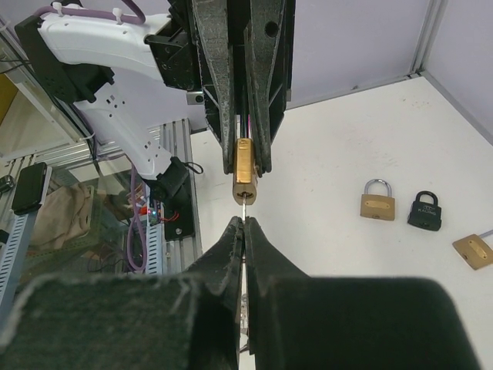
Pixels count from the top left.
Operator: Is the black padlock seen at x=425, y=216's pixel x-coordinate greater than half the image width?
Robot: Yes.
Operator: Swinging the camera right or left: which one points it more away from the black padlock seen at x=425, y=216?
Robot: Left.
